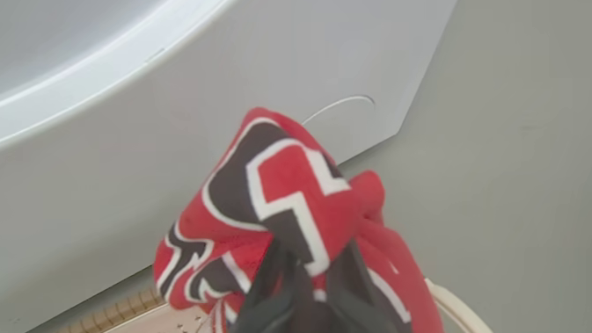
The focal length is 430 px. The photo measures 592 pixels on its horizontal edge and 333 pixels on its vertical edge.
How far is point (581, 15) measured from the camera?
613mm

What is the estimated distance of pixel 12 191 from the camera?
0.773 ft

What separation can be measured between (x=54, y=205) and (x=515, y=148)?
18.05 inches

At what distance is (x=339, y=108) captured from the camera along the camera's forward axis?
348 mm

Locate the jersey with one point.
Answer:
[280, 190]

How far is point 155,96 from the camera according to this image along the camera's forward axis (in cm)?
23.8

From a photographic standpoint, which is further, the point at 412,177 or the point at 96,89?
the point at 412,177

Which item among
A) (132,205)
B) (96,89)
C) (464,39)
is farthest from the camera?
(464,39)

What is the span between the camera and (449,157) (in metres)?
0.484

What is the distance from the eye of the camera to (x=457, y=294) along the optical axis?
1.317ft

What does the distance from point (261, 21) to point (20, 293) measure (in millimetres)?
260

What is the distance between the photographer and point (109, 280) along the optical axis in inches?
14.62

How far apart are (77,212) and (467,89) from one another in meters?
0.451

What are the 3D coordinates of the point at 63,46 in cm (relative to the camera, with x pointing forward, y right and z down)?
(21.1, -10.6, -5.5)

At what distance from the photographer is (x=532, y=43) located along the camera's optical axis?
1.905 feet

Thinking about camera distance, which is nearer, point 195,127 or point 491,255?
point 195,127

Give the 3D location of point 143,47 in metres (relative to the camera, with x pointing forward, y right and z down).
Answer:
(0.221, -0.073, -0.057)

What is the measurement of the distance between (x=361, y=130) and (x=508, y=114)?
23.2cm
